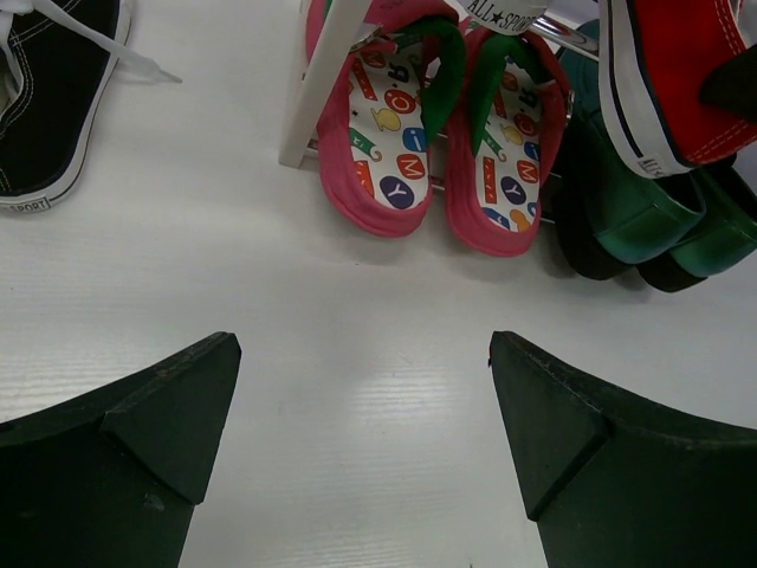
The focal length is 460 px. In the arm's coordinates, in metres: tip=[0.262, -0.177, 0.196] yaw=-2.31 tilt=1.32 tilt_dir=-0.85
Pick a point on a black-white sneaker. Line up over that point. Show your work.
Black-white sneaker: at (62, 46)
Going straight down, the gripper lands at: (259, 416)
Error right in the picture: about -0.153 m
Error up in the picture: about 0.208 m
Picture right, in the arm's axes = (cos(yaw), sin(yaw)) = (cos(-2.31), sin(-2.31)) = (-0.674, -0.739)
Picture up, in the arm's axes = (-sin(yaw), cos(yaw)) = (0.739, -0.674)
Move = error right * picture right + error up * picture up = -0.153 * (-0.674, -0.739) + 0.208 * (0.739, -0.674) = (0.257, -0.027) m
New position = tip + move = (0.262, -0.177) + (0.257, -0.027) = (0.519, -0.204) m
Length of the move = sqrt(0.257^2 + (-0.027)^2) = 0.258 m
Lined up to begin with (within 0.02 m)? 0.258 >= 0.02, so no
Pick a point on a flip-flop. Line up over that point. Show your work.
Flip-flop: at (382, 117)
Going straight down, the gripper lands at: (259, 416)
Error right in the picture: about 0.056 m
Error up in the picture: about 0.210 m
Picture right, in the arm's axes = (cos(yaw), sin(yaw)) = (cos(-2.31), sin(-2.31)) = (-0.674, -0.739)
Picture up, in the arm's axes = (-sin(yaw), cos(yaw)) = (0.739, -0.674)
Move = error right * picture right + error up * picture up = 0.056 * (-0.674, -0.739) + 0.210 * (0.739, -0.674) = (0.117, -0.183) m
New position = tip + move = (0.262, -0.177) + (0.117, -0.183) = (0.379, -0.360) m
Length of the move = sqrt(0.117^2 + (-0.183)^2) = 0.217 m
Lined up to begin with (within 0.02 m)? 0.217 >= 0.02, so no
